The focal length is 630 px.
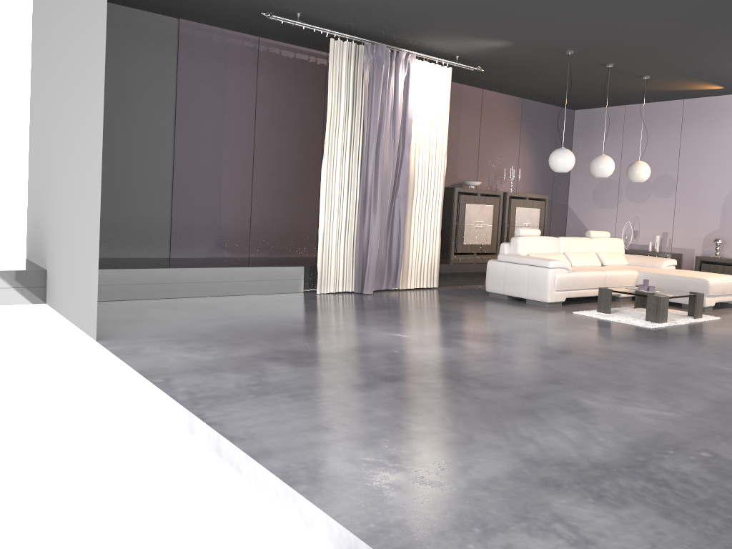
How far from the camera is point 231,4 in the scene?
21.3 ft

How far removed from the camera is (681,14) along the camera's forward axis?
19.7ft

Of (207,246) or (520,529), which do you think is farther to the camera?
(207,246)

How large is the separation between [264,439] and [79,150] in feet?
9.95

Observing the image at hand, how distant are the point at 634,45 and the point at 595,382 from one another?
15.5 feet

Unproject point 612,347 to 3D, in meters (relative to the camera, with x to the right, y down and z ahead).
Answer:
(1.97, 0.83, 5.07)

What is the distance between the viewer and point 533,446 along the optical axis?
2.78m

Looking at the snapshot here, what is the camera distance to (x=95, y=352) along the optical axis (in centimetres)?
429

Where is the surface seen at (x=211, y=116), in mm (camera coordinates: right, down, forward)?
(-1814, -1481, 7420)

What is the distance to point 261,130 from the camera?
7.83 metres

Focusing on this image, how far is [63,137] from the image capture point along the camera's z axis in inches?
201

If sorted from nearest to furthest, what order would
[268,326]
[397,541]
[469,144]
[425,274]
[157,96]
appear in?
[397,541] < [268,326] < [157,96] < [425,274] < [469,144]

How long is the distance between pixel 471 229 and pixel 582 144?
11.1ft

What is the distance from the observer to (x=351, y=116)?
721 centimetres

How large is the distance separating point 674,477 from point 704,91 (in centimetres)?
850

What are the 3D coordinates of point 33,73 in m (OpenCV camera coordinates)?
(-3.22, -1.64, 6.14)

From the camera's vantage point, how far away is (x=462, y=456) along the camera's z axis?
2.62 metres

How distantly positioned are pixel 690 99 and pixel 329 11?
648 cm

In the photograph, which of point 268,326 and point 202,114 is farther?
point 202,114

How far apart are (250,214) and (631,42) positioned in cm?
483

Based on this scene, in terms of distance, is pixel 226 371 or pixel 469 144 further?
pixel 469 144

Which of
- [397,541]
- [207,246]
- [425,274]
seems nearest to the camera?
[397,541]

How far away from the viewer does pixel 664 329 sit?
6039 mm
